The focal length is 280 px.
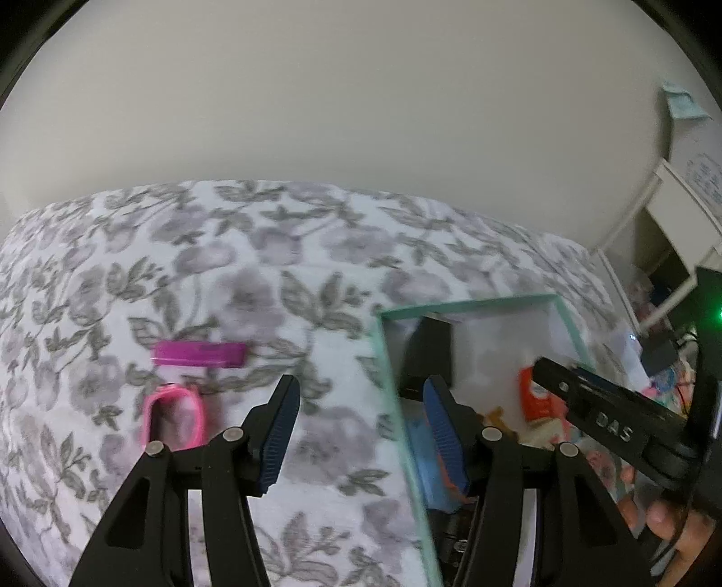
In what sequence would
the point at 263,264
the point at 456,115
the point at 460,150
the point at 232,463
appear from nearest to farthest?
the point at 232,463 < the point at 263,264 < the point at 456,115 < the point at 460,150

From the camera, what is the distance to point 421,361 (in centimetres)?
17.5

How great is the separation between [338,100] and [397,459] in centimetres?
36.7

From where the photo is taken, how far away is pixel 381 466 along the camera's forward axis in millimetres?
171

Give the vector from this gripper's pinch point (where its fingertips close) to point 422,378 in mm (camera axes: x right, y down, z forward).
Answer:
(40, 8, 39)

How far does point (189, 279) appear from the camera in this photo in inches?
8.60

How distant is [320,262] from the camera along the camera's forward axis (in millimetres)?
258

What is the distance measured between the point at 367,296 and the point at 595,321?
1.131 feet

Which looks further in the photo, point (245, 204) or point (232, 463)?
point (245, 204)

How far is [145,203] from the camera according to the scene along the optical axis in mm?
268

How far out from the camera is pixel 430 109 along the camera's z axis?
0.875 ft

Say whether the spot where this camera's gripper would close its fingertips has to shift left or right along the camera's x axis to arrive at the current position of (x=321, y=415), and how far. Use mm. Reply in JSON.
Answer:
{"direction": "left", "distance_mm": 27}

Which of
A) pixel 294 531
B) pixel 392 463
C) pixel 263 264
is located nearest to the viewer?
pixel 294 531

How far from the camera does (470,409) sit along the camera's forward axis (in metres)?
0.09

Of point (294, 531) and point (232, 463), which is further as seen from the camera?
point (294, 531)

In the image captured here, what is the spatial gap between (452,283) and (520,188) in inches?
9.18

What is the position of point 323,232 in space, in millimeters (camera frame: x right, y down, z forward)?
(-38, -81, 280)

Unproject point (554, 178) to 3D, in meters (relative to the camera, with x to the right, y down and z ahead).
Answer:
(0.308, -0.209, 0.323)

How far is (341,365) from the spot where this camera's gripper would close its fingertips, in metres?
0.08

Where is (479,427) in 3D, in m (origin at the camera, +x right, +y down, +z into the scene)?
(0.038, 0.038, 0.078)

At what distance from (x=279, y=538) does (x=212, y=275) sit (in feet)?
0.72

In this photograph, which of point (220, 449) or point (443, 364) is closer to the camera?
point (220, 449)

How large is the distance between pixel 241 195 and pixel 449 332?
0.916ft

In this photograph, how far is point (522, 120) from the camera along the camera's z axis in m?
0.26

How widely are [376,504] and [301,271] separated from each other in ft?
0.65

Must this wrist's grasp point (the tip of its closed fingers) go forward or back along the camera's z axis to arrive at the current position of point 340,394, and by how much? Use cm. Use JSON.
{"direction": "forward", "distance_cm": 6.5}

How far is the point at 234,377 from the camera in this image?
186 mm
